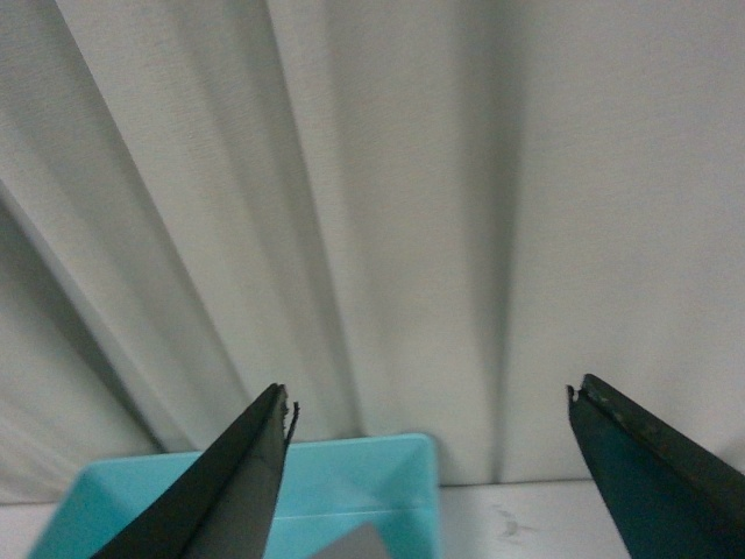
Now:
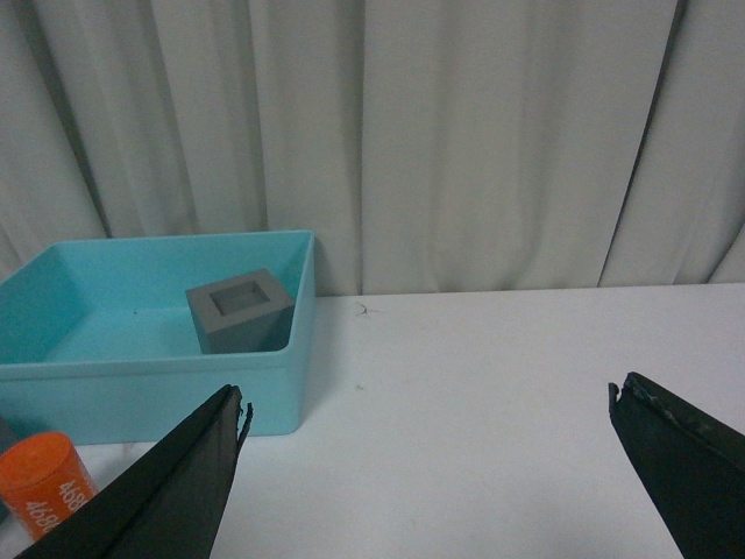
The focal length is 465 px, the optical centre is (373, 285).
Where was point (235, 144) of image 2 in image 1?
[305, 346]
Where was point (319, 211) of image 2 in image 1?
[438, 408]
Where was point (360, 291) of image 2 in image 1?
[496, 481]
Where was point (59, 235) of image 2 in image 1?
[92, 446]
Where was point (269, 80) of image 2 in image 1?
[350, 271]
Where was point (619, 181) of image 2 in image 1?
out of view
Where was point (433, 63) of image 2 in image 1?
[651, 214]
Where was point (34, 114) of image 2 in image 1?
[21, 333]
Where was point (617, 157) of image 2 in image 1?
out of view
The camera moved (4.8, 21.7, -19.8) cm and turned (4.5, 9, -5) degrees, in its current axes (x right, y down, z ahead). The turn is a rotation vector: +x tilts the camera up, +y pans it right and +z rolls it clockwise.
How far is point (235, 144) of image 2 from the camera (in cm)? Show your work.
Same point in image 1: (305, 346)
Lens distortion: small
Corrected for the turn = (305, 346) rotated by (-4.5, -9, 5) degrees = (220, 377)
Disparity in y = 377 - 144 = 233 px
Pixels from centre = 377 - 285 = 92 px
Depth = (focal length × move down - pixels from centre × move ahead) / disparity = (465 × 21.7 - 92 × (-19.8)) / 233 = (10090.5 - (-1821.6)) / 233 = 11912.1 / 233 = 51.1 cm
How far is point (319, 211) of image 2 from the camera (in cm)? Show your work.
Same point in image 1: (438, 408)
Lens distortion: small
Corrected for the turn = (438, 408) rotated by (-4.5, -9, 5) degrees = (353, 449)
Disparity in y = 449 - 211 = 238 px
Pixels from centre = 449 - 285 = 164 px
Depth = (focal length × move down - pixels from centre × move ahead) / disparity = (465 × 21.7 - 164 × (-19.8)) / 238 = (10090.5 - (-3247.2)) / 238 = 13337.7 / 238 = 56.0 cm
